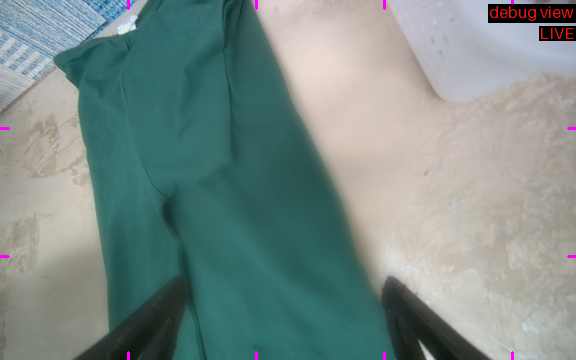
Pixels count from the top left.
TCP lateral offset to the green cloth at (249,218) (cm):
left 3
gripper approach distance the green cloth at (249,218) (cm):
9
